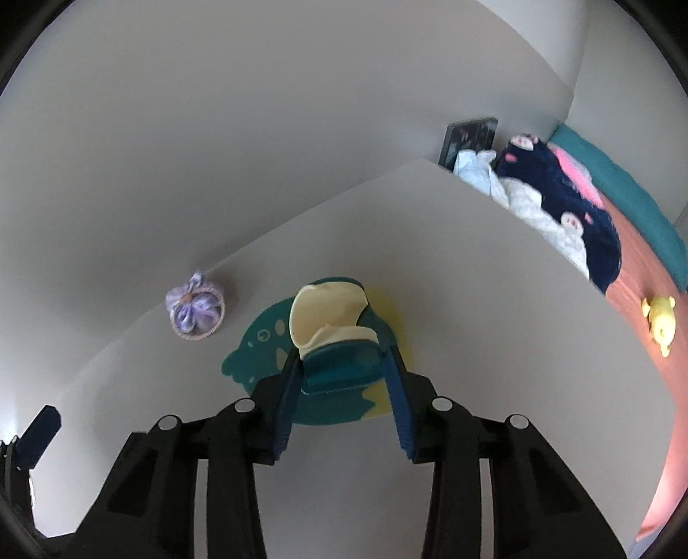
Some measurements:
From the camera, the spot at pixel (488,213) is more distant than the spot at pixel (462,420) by one hundred fifty-two millimetres.
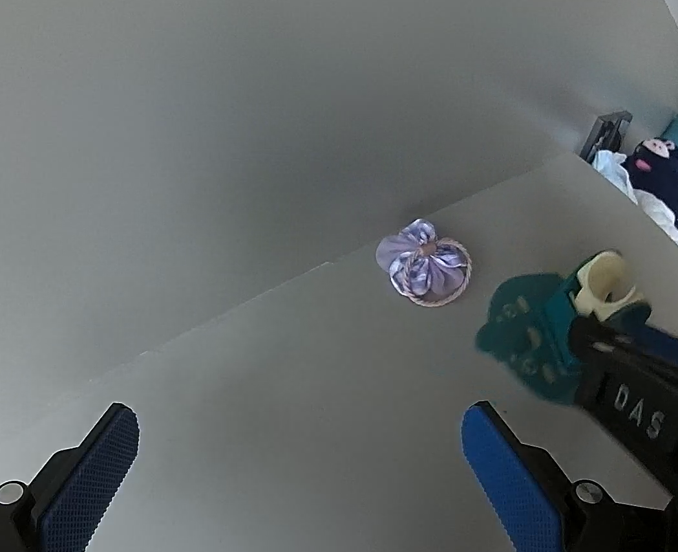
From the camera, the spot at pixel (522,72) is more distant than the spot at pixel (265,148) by sixty-eight millimetres.
